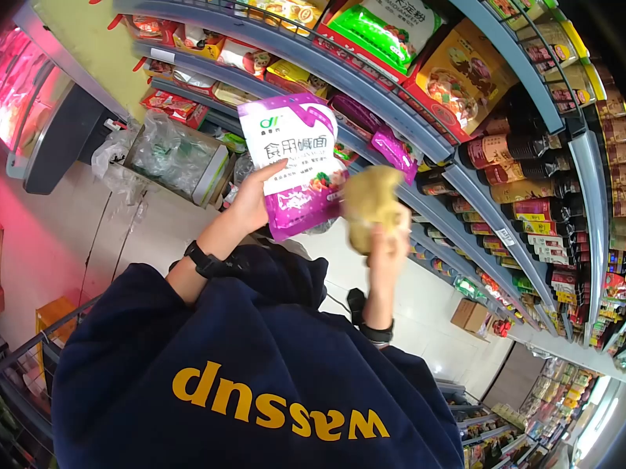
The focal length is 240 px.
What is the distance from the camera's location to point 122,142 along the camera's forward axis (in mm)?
826

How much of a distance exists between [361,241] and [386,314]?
128 millimetres

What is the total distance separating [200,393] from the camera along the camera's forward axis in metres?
0.15

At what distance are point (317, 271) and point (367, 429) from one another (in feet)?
1.36

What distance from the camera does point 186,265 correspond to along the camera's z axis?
0.991ft

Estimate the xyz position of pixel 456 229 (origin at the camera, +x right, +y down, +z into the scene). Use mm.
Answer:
(544, -23, 798)

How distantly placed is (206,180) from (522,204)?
954 mm

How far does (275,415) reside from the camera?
0.16m

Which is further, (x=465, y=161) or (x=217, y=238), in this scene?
(x=465, y=161)

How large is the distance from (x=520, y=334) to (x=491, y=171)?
274.9 centimetres

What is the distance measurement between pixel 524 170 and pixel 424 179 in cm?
35.9

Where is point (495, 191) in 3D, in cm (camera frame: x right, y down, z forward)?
(44.0, -10.6, 45.0)

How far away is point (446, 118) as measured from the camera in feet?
1.15

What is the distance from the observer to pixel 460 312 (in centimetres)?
175.3

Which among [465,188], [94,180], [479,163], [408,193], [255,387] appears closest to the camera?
[255,387]

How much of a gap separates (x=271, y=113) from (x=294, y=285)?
0.976 feet

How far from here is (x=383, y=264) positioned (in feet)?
0.96

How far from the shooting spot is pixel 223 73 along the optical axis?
49.6cm

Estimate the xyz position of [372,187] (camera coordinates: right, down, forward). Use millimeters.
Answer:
(73, -57, 284)

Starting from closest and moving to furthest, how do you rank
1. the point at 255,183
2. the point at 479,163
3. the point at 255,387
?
1. the point at 255,387
2. the point at 255,183
3. the point at 479,163

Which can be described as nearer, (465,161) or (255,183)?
(255,183)

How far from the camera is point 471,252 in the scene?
87.3cm

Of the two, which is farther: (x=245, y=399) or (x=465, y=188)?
(x=465, y=188)
